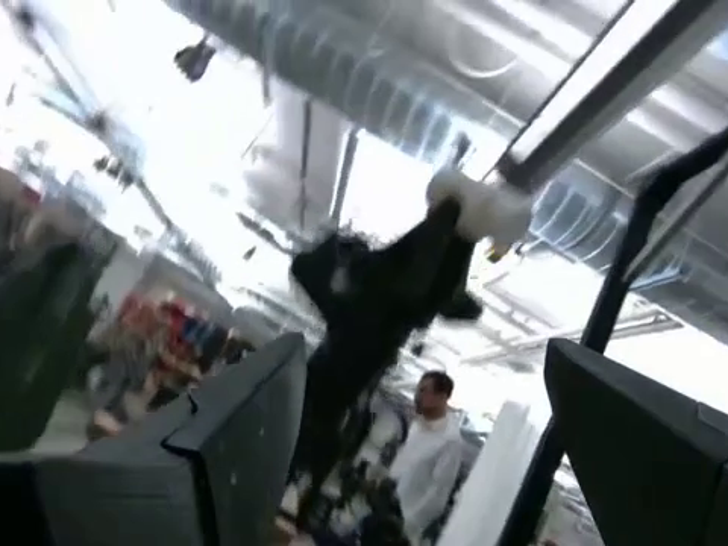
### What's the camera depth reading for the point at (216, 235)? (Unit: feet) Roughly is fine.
That's 15 ft.

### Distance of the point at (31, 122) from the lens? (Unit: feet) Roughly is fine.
Estimated at 14 ft.

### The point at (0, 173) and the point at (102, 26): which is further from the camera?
The point at (0, 173) is further away.

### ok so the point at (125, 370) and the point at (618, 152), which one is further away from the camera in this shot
The point at (125, 370), I'd say.

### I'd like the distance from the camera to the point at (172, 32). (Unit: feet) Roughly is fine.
Roughly 9 ft.

